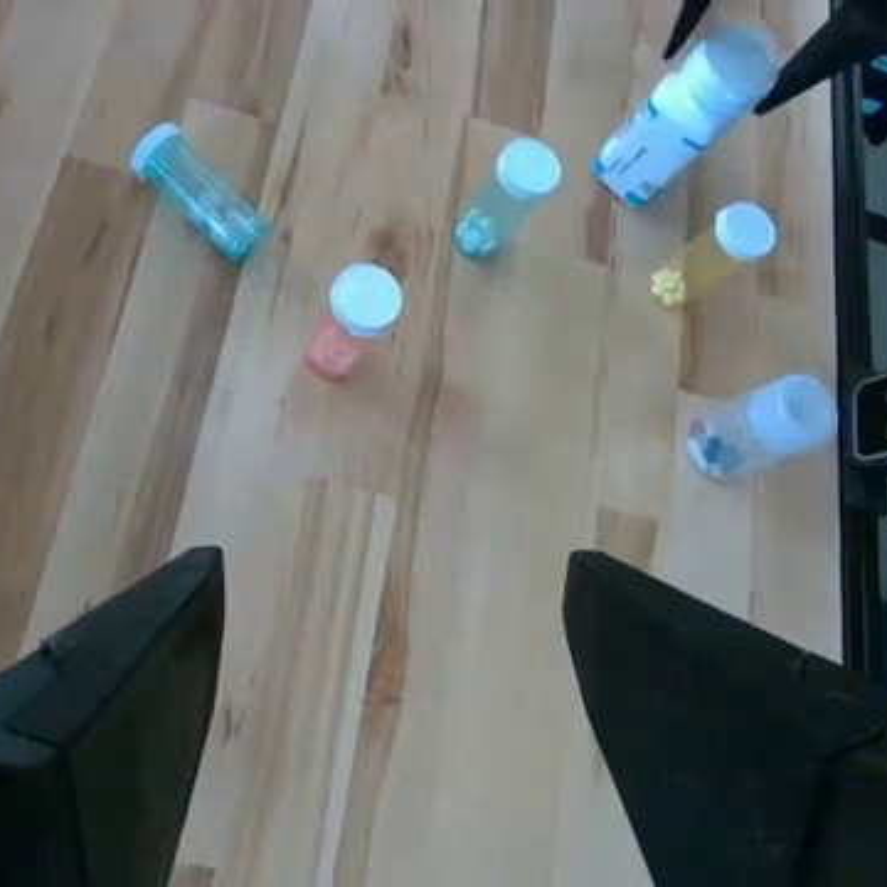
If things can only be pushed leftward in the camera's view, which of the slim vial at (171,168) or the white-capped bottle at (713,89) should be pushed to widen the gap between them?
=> the slim vial
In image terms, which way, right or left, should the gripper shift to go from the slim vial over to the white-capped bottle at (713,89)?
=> right
